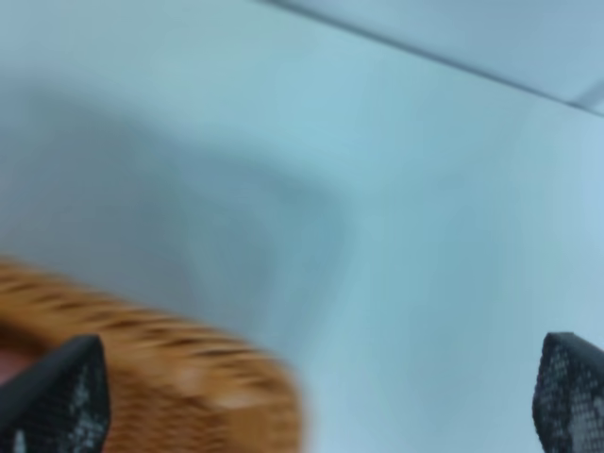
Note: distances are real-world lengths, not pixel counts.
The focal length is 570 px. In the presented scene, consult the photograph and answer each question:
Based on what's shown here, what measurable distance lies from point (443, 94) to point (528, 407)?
18.9cm

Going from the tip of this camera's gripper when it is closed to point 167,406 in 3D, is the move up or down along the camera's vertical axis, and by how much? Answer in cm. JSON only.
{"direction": "down", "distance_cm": 6.7}

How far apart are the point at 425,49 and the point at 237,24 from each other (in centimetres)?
11.6

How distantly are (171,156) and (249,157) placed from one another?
0.046 metres

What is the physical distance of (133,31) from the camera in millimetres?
344

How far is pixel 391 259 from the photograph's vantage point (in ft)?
1.104

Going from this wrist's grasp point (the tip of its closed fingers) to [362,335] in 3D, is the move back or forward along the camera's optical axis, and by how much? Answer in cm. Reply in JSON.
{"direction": "forward", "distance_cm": 21.2}

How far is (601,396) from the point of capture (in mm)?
97

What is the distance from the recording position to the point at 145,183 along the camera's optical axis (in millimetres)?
335

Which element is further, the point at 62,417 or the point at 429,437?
the point at 429,437

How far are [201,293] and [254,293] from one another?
31mm

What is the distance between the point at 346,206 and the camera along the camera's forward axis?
340 millimetres

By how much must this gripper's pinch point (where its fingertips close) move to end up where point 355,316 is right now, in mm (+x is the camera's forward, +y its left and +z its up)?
(213, -28, -20)

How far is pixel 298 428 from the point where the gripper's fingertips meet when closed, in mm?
133

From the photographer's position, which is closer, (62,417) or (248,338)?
(62,417)

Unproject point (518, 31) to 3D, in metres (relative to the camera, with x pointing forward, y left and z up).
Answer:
(0.324, -0.123, 0.112)

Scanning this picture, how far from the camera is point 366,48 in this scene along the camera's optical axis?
0.350m

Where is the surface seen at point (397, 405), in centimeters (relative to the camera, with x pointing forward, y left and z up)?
(32.8, -5.6, -10.0)

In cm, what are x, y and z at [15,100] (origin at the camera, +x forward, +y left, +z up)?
(33.8, 16.7, 7.6)

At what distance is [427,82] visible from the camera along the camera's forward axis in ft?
1.142

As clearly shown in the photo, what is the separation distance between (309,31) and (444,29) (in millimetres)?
81

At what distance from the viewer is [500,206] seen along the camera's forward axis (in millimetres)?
340

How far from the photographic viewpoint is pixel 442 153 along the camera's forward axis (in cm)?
34.4

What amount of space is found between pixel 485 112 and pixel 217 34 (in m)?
0.169
